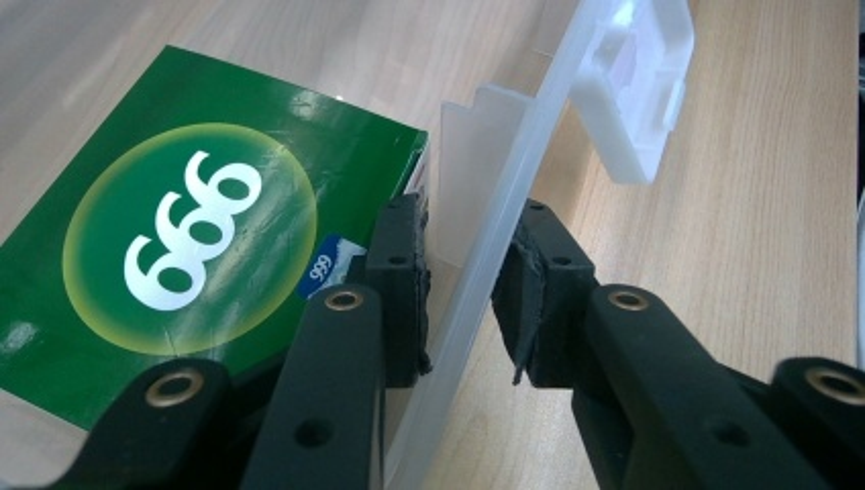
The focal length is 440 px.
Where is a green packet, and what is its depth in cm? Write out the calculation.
Location: (202, 219)
Opposite edges: (53, 410), (307, 91)
Span in pixels = √((307 - 53)² + (410 - 91)²) = 408 px
True span ≈ 8.6 cm
Distance from the camera = focal length · true span / span in pixels = 440 · 8.6 / 408 = 9.3 cm
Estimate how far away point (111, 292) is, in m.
0.093
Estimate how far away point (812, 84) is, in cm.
21.9
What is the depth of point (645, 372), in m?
0.057
